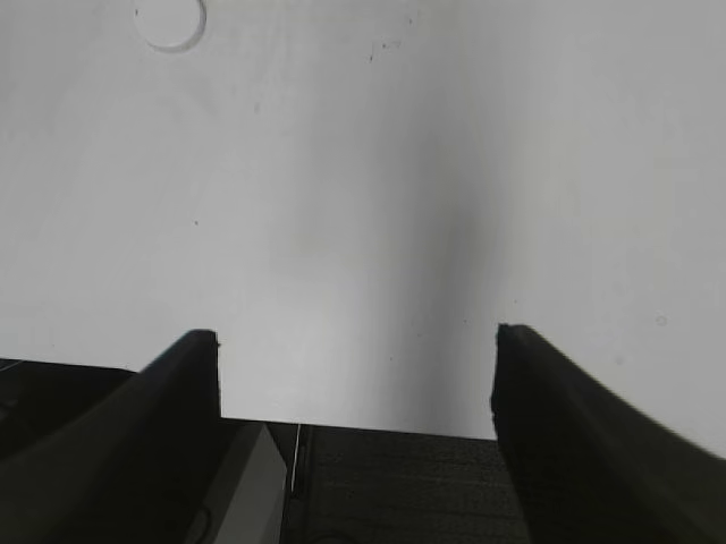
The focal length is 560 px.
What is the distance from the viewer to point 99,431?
80 mm

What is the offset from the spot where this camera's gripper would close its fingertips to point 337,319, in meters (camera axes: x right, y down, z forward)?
(-0.016, 0.015, 0.213)

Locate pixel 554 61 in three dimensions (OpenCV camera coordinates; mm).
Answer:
(112, -113, 334)

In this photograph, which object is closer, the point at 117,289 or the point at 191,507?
the point at 191,507

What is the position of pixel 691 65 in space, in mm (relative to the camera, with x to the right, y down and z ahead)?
(196, -112, 337)

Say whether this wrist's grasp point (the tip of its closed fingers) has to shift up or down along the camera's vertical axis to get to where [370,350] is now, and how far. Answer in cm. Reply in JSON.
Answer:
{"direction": "down", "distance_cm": 3.5}

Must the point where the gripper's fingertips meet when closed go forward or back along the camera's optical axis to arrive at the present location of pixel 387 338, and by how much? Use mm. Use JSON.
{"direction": "forward", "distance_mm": 215}

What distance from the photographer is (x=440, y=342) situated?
337mm

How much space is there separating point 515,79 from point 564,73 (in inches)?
1.16

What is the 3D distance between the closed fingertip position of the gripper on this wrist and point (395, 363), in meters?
0.220

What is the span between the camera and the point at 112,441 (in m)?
0.078

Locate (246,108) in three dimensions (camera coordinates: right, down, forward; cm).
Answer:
(-7.0, -8.4, 32.9)

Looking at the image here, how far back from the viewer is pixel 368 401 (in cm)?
33.7

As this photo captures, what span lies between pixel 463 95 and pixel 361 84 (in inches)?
2.41

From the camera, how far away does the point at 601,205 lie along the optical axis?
338 mm

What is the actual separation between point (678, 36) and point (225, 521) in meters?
0.708

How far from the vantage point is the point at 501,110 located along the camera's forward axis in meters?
0.334

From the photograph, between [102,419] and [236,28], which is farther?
[236,28]

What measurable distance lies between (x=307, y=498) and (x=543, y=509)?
1100 mm

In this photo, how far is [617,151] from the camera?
0.337m

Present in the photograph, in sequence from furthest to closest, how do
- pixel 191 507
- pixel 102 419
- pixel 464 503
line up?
pixel 464 503 → pixel 191 507 → pixel 102 419

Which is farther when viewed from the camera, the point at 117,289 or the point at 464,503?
the point at 464,503

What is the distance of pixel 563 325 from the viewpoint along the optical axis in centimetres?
34.0

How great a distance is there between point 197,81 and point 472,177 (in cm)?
17.1

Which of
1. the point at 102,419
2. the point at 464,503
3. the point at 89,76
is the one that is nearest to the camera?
the point at 102,419

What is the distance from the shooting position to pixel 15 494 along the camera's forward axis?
0.213 feet

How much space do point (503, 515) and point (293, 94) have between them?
41.17 inches
